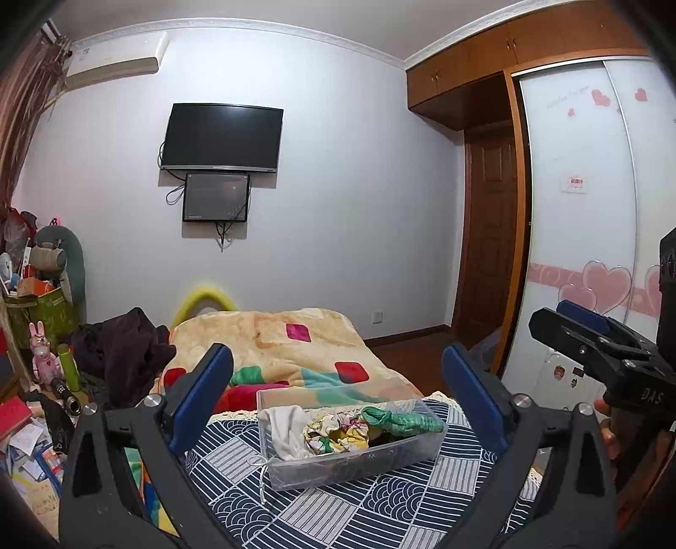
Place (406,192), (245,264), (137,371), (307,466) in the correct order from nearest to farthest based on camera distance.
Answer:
(307,466)
(137,371)
(245,264)
(406,192)

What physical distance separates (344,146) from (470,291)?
164.7 centimetres

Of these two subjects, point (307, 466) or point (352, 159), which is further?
point (352, 159)

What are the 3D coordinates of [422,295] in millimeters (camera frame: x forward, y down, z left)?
(2253, 202, -752)

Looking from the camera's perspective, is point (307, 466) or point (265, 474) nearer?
point (307, 466)

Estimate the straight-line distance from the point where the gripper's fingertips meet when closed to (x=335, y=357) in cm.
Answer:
69.7

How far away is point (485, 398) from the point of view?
77 millimetres

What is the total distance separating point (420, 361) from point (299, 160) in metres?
1.709

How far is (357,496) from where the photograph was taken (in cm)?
24.8

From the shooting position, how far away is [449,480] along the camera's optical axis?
26.1 centimetres

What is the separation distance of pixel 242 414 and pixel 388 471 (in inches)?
10.89

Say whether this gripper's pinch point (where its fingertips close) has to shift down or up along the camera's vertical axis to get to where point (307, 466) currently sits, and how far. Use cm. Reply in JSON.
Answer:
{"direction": "down", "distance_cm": 19.4}

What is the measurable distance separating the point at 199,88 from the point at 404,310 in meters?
2.344

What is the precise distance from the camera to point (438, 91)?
59.73 inches

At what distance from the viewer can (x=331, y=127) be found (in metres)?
1.622

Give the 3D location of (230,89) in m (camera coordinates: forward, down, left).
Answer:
(1.276, -1.199, 0.704)

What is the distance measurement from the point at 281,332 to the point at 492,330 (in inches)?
73.10

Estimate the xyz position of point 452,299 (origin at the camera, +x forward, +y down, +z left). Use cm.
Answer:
(236.9, 26.1, -111.6)

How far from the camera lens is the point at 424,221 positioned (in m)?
2.113

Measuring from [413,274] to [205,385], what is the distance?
7.159 ft

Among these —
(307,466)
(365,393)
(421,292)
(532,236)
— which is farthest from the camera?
(421,292)

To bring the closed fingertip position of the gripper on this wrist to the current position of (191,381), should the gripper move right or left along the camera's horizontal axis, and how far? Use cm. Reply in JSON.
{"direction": "left", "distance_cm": 5.7}

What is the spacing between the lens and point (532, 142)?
3.302 ft

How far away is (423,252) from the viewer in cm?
216.3

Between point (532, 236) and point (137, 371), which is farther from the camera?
point (532, 236)

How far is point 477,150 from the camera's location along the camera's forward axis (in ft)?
6.495

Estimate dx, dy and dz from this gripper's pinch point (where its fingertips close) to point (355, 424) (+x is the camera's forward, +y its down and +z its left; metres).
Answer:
(0.175, 0.168, -0.023)
